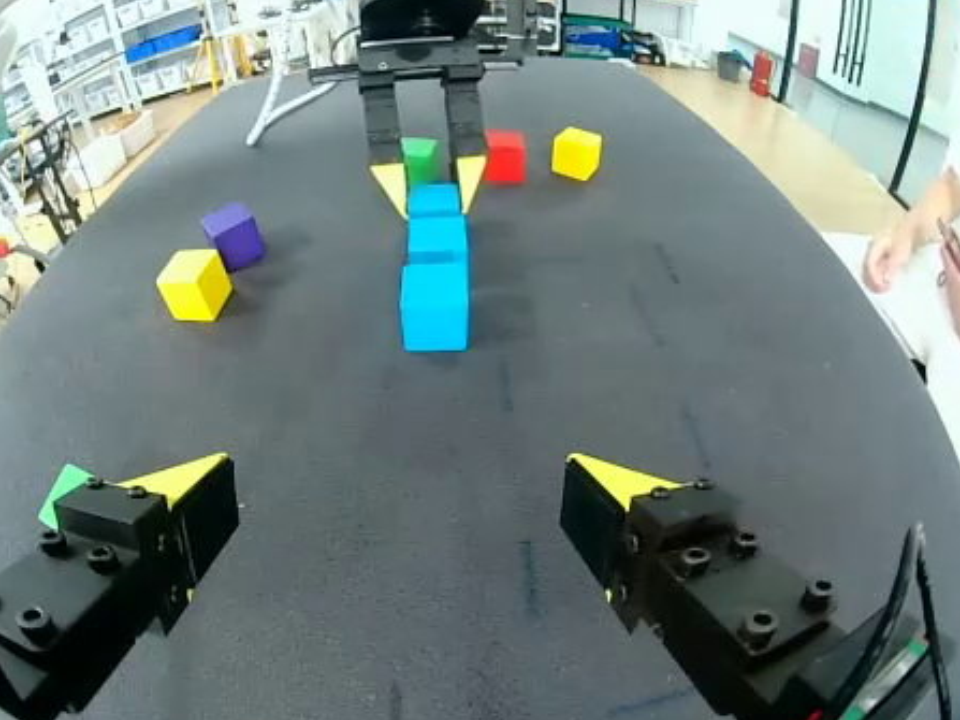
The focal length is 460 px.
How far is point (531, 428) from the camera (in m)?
0.181
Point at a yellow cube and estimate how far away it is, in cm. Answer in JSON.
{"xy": [194, 284], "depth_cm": 22.6}
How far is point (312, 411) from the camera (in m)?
0.197
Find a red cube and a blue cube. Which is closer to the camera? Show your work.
Red cube: pixel (503, 145), depth: about 31.9 cm
Blue cube: pixel (432, 237), depth: about 23.6 cm
Compare the depths: 23.6 < 31.9
Closer: blue cube
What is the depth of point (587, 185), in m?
0.325
